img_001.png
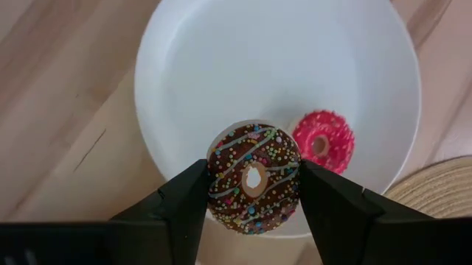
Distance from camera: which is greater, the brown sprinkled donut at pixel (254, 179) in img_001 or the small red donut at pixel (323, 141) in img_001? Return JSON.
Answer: {"answer": "small red donut"}
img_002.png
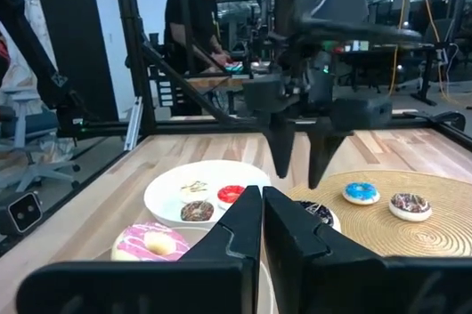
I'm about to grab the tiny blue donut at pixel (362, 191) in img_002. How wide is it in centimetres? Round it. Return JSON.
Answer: {"answer_cm": 5}
